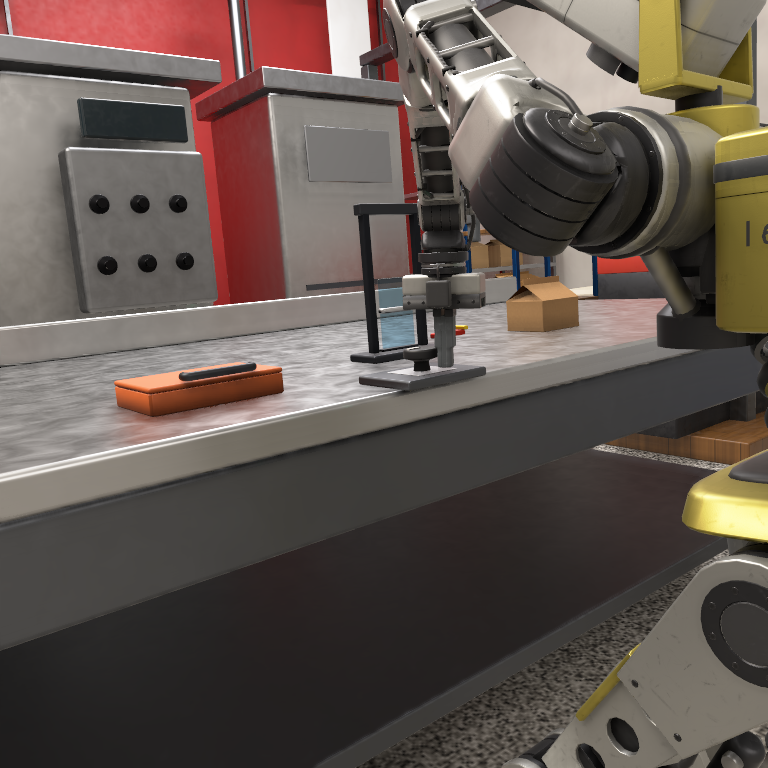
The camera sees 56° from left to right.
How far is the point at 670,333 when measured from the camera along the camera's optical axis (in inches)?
27.60

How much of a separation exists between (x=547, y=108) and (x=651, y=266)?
0.585 ft

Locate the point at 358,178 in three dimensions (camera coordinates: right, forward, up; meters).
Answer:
(-0.137, 3.888, 1.105)

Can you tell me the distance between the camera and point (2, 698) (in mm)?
1300

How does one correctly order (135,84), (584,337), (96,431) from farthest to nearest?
(135,84)
(584,337)
(96,431)

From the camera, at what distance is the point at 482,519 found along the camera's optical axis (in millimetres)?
2014

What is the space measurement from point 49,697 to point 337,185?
3.088 meters

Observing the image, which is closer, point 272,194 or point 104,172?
point 104,172

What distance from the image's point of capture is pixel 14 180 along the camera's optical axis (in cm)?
266.6

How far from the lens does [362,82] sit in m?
3.882

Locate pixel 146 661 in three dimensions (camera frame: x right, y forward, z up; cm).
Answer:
(-45.6, 138.9, -53.3)

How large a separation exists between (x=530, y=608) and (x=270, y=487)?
80.7 centimetres

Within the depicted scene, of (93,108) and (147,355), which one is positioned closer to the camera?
(147,355)

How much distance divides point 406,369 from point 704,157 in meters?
0.561

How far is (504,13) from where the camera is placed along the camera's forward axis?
608.6cm

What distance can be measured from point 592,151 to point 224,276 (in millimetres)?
5303

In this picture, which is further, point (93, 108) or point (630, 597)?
point (93, 108)

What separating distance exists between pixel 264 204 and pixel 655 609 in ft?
8.964

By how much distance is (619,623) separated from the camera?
2.025 metres

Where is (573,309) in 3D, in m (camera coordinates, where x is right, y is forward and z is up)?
(0.441, 1.684, 0.173)

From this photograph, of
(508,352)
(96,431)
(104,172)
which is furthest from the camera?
(104,172)

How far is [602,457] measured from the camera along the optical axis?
253.2cm

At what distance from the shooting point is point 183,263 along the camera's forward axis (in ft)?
9.255
